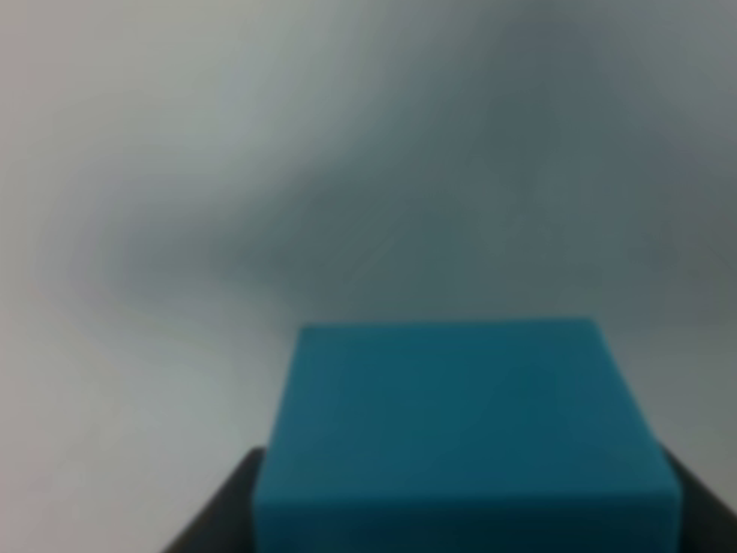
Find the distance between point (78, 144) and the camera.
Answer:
The camera is 19.1 centimetres from point (78, 144).
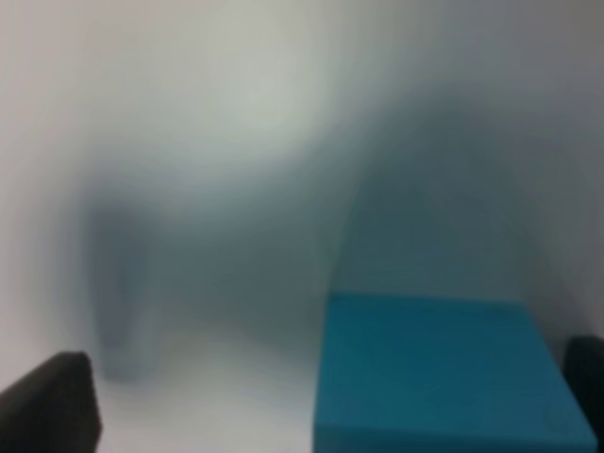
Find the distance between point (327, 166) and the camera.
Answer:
The camera is 12.3 centimetres from point (327, 166).
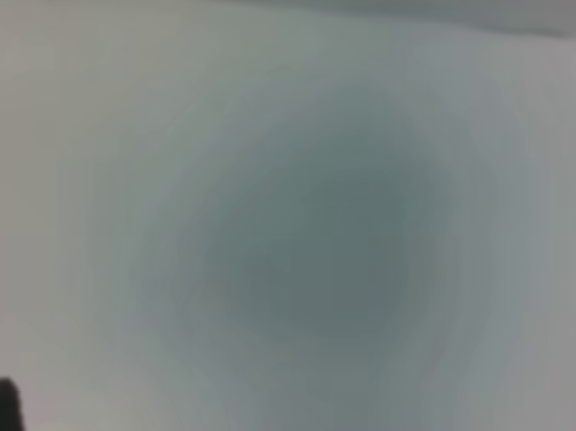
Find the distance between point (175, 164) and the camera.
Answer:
The camera is 43.3 centimetres from point (175, 164).
